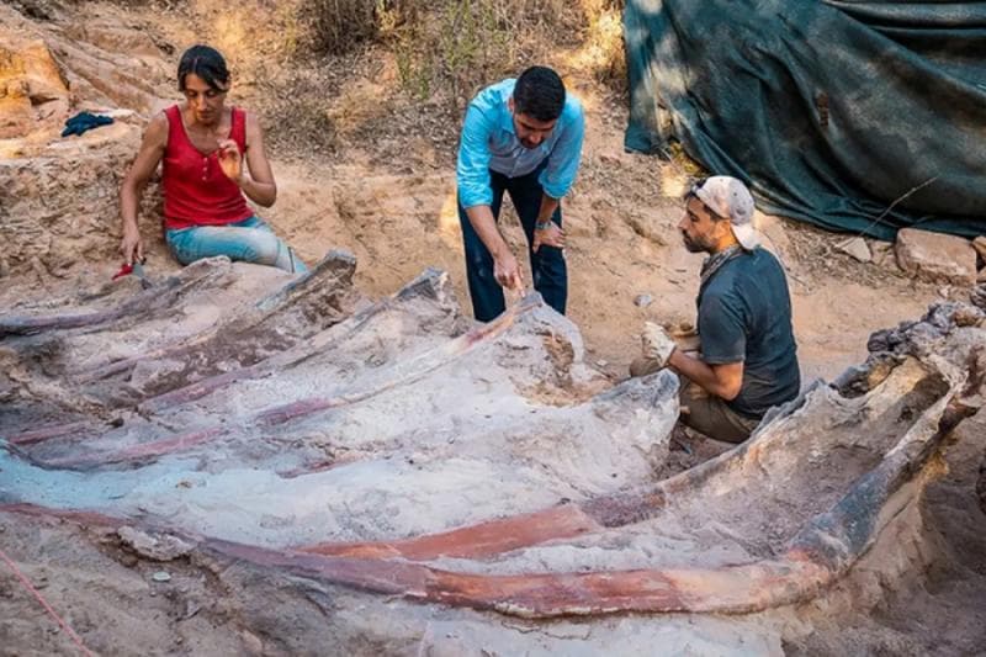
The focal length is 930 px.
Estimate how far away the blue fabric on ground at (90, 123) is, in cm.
398.7
